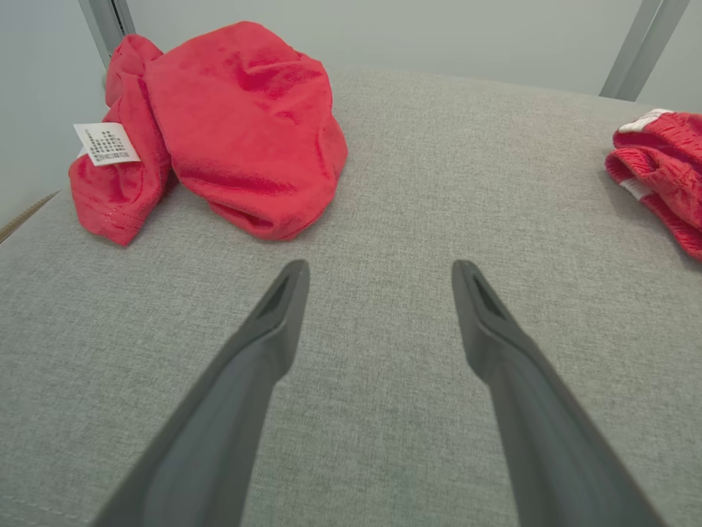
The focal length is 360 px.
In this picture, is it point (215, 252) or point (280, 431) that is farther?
point (215, 252)

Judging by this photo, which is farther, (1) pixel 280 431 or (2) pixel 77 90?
(2) pixel 77 90

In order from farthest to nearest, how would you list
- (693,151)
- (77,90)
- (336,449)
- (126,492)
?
(77,90)
(693,151)
(336,449)
(126,492)

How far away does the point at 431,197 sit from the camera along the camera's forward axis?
9.41 inches

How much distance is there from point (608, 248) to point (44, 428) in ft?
1.025

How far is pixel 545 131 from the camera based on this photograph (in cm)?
30.3

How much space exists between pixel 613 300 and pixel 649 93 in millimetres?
713

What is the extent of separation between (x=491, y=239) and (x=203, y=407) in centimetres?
19.2

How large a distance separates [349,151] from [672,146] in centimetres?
22.5

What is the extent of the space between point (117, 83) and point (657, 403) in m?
0.382

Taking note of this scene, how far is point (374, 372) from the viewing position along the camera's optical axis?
6.68 inches

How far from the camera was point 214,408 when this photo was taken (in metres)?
0.067

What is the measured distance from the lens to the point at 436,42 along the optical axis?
65.4 cm

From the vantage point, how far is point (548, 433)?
0.059m

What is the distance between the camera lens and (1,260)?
8.86 inches

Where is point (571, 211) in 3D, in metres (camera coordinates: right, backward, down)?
(0.149, -0.232, -0.035)

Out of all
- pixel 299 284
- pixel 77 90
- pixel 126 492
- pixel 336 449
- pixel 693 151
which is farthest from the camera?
pixel 77 90

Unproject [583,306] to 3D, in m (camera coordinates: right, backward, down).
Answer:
(0.126, -0.186, 0.023)

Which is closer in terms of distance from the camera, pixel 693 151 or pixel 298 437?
pixel 298 437

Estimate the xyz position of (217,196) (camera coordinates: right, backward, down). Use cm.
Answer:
(-7.8, -21.2, -3.9)

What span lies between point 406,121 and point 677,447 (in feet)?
0.924

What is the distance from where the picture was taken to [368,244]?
213mm

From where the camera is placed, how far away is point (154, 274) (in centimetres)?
20.3
